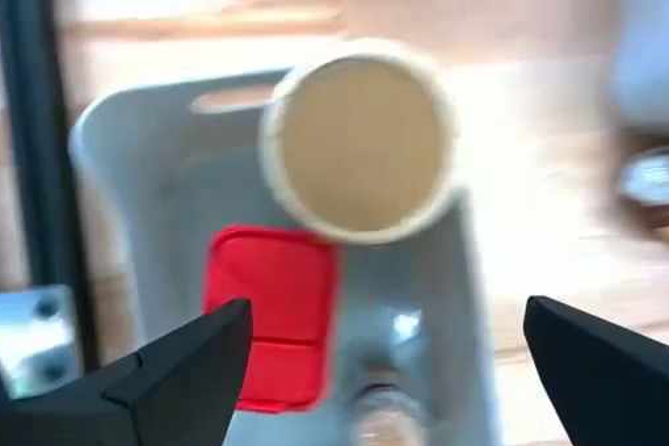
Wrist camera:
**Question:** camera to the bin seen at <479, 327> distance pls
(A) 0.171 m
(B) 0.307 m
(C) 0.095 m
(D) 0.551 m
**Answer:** A

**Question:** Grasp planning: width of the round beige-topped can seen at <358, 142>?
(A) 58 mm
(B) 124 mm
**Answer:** A

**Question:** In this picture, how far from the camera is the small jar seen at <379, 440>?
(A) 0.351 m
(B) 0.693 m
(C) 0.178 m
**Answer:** C

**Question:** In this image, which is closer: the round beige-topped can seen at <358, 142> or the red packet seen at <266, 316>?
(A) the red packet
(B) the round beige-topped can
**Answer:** B

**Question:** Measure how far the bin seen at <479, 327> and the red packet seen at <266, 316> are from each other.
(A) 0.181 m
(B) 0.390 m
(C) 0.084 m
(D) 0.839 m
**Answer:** C

